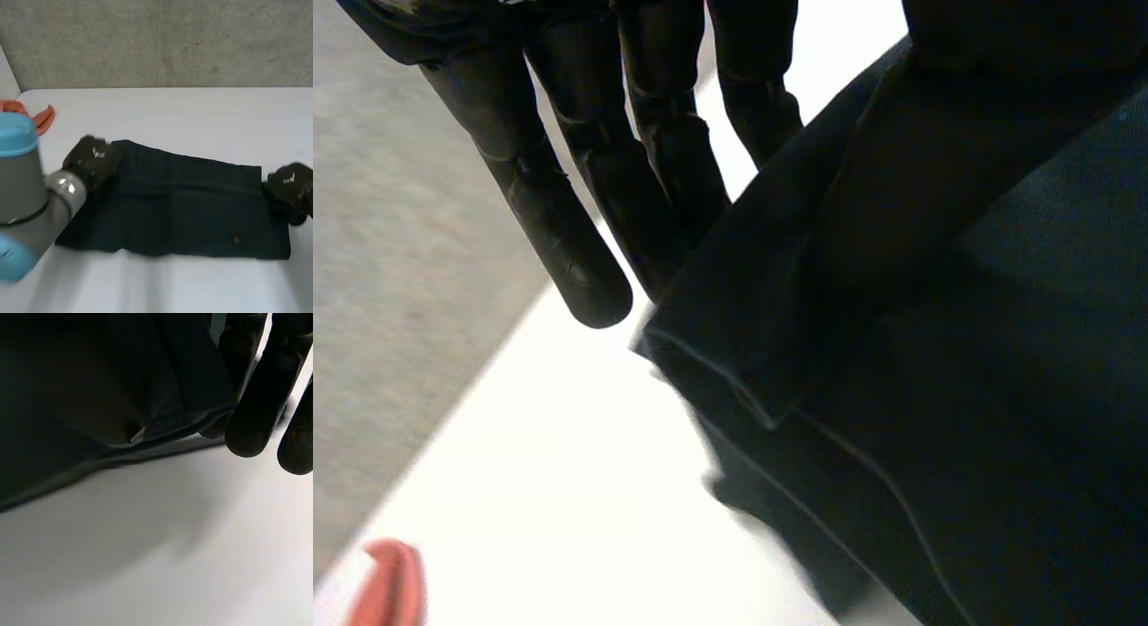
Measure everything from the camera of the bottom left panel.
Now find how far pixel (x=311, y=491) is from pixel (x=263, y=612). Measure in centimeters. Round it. About 12 cm
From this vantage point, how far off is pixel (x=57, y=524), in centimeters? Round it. About 17 cm
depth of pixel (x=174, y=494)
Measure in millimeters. About 208 mm
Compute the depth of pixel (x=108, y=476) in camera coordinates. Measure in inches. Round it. About 8 in
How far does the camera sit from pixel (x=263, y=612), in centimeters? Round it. About 20 cm
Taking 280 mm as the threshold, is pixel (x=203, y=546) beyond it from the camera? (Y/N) N
